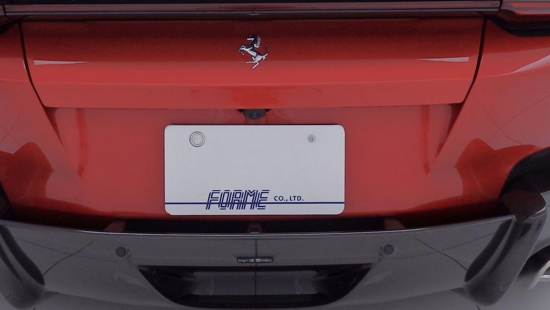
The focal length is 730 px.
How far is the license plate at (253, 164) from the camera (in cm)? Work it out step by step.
Endpoints: (164, 169), (344, 169)
Physical size ≈ 33.0 cm
Size in pixels = 344 - 164 = 180 px
Depth = focal length * physical size / size in pixels = 730 * 33.0 / 180 = 133.8 cm
